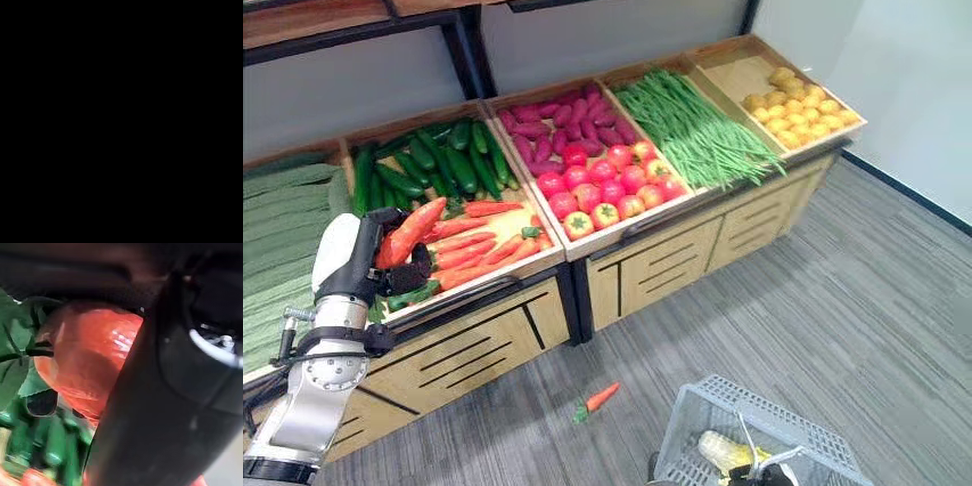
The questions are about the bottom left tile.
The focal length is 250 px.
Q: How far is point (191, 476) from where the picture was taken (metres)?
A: Approximately 0.065 meters.
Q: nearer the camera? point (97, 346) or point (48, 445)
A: Point (97, 346).
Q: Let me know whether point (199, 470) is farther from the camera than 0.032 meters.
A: Yes.
